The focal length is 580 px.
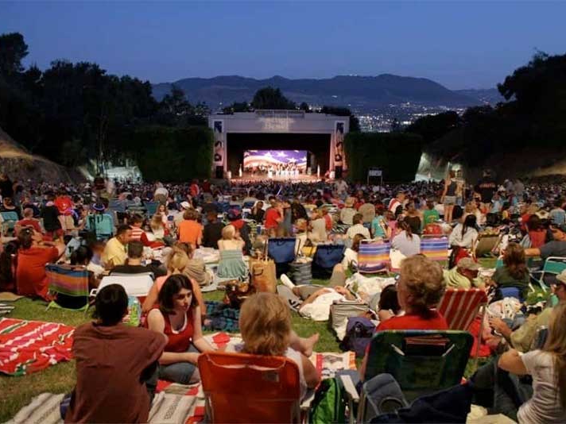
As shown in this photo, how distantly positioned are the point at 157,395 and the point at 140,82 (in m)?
51.9

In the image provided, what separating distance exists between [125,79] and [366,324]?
5078 centimetres

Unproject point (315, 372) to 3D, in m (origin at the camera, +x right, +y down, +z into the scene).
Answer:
(0.16, 0.80, 2.88)

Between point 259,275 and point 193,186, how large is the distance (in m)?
11.5

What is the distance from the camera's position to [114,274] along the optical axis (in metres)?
5.85

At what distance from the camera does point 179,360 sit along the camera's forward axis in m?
3.83

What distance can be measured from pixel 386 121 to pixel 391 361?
198ft

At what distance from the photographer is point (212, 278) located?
7.55m

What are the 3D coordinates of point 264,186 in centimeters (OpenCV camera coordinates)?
(-78, -107, 2396)

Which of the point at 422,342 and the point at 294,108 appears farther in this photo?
the point at 294,108

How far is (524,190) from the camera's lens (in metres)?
18.8

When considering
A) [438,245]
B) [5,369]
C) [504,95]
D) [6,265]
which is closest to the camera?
[5,369]

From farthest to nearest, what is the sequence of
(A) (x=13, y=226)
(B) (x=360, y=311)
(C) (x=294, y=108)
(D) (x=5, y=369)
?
(C) (x=294, y=108)
(A) (x=13, y=226)
(B) (x=360, y=311)
(D) (x=5, y=369)

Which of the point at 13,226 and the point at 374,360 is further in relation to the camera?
the point at 13,226

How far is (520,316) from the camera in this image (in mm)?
4824

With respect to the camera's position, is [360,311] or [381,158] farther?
[381,158]

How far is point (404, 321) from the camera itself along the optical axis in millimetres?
3112

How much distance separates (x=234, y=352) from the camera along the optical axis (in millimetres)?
2792

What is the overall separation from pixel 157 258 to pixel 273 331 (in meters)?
5.98

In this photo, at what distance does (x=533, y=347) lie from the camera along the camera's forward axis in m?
3.28

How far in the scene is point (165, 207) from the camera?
504 inches

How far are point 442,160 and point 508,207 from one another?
3099 cm

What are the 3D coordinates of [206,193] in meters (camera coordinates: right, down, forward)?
(-2.18, -0.53, 16.37)
